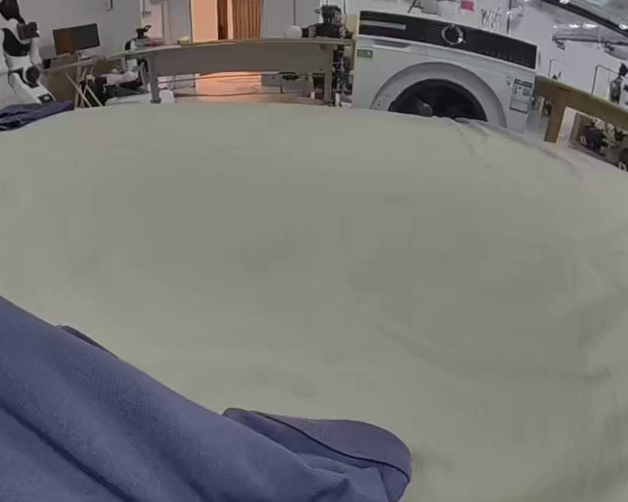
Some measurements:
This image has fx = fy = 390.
* **depth of point (166, 114) (millimetres):** 746
* **point (313, 252) to point (166, 114) dist (millimetres):** 634
* **depth at point (491, 428) (millimetres):** 149
* **point (592, 196) vs point (313, 252) depth delta (millimetres):** 222
* **point (258, 492) observed depth (millimetres):** 136
* **camera range to point (361, 83) (millimetres):** 1255
* **point (531, 53) depth from viewpoint (millimetres):** 1096
